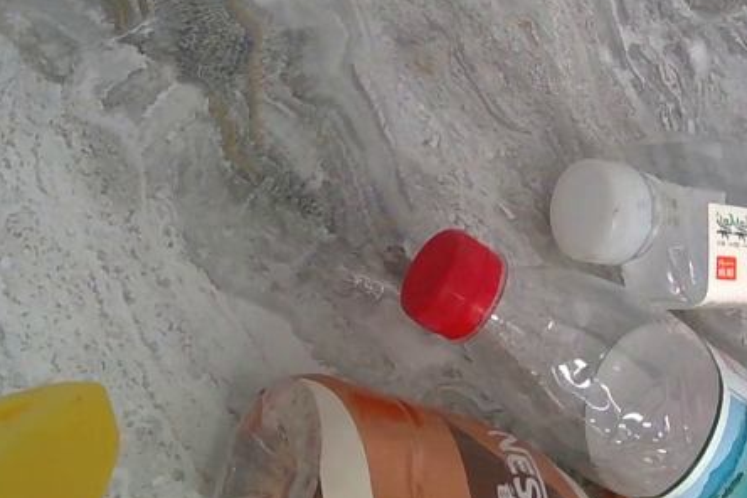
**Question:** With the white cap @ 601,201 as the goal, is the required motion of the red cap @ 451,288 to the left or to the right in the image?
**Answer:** Right

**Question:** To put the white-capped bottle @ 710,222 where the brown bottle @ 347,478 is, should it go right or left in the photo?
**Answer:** Left

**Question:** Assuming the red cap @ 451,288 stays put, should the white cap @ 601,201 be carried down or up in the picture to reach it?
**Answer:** Down

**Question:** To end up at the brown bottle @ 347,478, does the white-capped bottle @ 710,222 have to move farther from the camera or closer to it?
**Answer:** Closer

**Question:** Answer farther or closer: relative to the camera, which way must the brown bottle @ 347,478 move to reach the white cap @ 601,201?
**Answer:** Farther

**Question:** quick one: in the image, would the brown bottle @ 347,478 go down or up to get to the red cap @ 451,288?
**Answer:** Up

